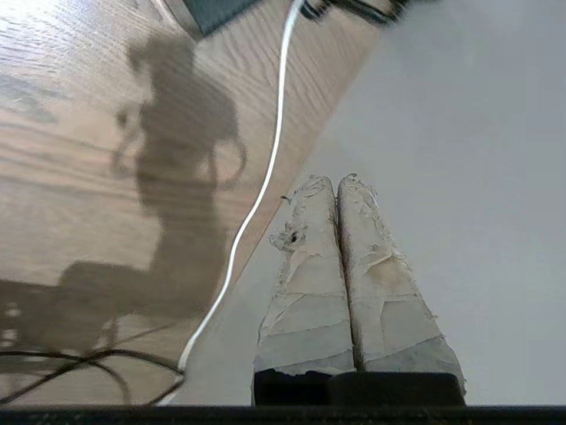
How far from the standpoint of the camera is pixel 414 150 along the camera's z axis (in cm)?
49.5

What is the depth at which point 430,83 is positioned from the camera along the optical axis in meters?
0.502

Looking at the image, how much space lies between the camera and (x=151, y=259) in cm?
65.5

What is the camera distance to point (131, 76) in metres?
0.511

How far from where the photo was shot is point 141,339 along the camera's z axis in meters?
0.737

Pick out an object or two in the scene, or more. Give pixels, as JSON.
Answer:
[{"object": "white cable", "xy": [270, 159]}]

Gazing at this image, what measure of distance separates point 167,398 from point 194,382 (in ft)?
0.314

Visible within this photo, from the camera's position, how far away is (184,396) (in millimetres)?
817

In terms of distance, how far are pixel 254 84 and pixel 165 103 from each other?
0.135 m

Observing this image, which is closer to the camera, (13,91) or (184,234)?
(13,91)

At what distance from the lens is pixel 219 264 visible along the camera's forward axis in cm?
72.4

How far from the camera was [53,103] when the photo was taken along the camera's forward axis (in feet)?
1.603

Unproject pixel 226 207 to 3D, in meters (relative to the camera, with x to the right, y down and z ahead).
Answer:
(-0.097, -0.008, 0.669)

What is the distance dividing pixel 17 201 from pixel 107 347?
324 mm

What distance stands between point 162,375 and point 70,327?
23.7 cm

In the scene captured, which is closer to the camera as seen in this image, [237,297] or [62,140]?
[62,140]

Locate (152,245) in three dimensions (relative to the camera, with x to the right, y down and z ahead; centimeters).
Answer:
(-21.5, 5.5, 64.3)
